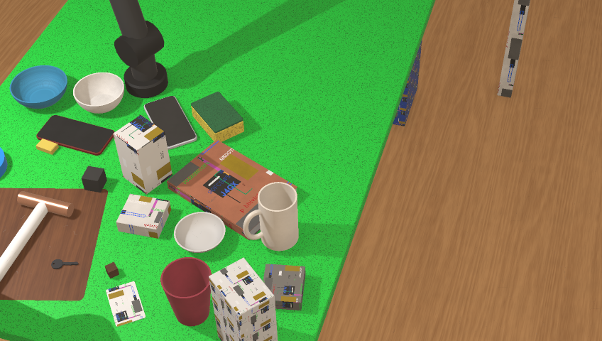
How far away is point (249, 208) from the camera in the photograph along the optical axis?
70.22 inches

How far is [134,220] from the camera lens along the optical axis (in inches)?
69.34

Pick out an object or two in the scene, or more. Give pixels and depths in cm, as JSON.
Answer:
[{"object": "key", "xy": [60, 263], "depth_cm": 172.5}, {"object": "phone", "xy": [171, 121], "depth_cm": 197.5}]

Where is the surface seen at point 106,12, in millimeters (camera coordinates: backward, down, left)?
(-2255, -386, 476)

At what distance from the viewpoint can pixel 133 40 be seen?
194.1cm

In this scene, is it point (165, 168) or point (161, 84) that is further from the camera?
point (161, 84)

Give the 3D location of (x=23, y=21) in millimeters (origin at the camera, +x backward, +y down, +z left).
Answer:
(-3772, -608, 1133)

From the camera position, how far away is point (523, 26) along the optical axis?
3156mm

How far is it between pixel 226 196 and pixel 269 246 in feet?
0.469

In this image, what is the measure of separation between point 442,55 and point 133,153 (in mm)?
2042

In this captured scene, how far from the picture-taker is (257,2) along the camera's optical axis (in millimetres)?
2270

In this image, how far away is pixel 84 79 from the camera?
2.020 metres

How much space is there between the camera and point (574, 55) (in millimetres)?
3557

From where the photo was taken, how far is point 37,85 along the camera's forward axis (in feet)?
6.771

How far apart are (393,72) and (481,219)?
42.08 inches

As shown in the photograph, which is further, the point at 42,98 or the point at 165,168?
the point at 42,98

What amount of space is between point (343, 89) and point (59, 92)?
0.619m

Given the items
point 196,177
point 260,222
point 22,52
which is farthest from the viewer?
point 22,52
